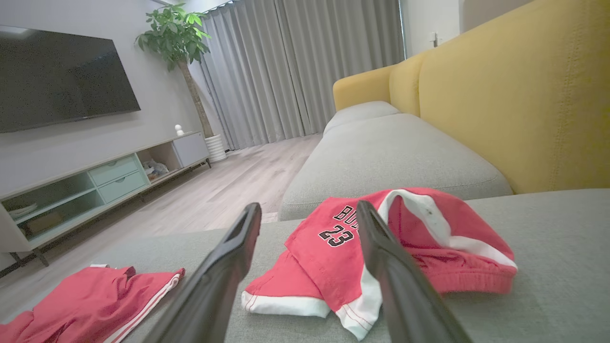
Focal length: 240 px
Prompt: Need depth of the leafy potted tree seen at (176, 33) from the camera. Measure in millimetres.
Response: 2693 mm

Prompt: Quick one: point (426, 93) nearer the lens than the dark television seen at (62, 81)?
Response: yes

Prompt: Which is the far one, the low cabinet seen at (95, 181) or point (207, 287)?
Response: the low cabinet seen at (95, 181)

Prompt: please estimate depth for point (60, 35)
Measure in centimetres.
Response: 179.9 cm

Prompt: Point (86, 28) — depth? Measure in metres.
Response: 2.070 m

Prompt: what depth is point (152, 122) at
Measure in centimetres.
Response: 266.3 cm

